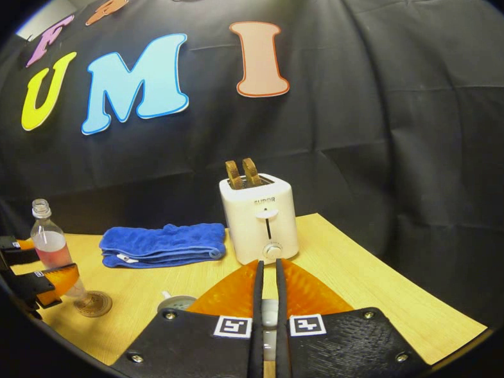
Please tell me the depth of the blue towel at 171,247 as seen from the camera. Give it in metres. Estimated at 0.381 m.
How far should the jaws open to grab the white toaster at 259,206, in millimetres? Best guess: 117 mm.
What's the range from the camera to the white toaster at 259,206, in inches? Around 12.9 in.
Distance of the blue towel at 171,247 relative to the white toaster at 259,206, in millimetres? Around 232 mm.
